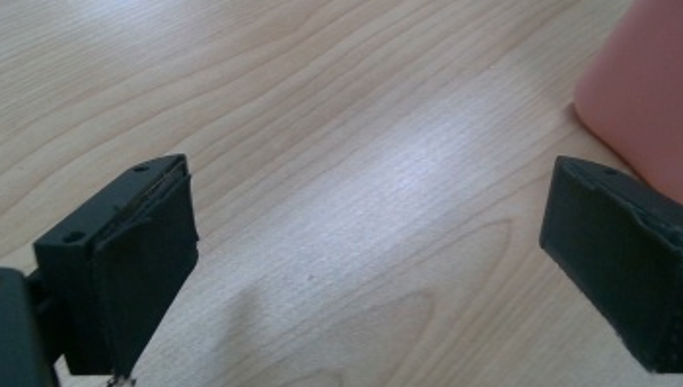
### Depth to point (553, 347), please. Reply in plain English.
I'd say 12.7 cm.

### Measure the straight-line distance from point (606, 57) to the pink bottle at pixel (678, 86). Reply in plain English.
Roughly 2.4 cm.

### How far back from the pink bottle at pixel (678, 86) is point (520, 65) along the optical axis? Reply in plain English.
It's 5.5 cm deeper.

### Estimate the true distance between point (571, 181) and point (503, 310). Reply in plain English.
roughly 5.9 cm

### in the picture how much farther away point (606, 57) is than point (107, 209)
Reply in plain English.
Just about 7.0 cm.

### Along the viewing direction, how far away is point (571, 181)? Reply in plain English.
The depth is 8.7 cm.

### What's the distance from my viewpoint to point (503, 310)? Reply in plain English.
It's about 13.2 cm away.

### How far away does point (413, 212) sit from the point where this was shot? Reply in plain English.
Somewhere near 14.6 cm.

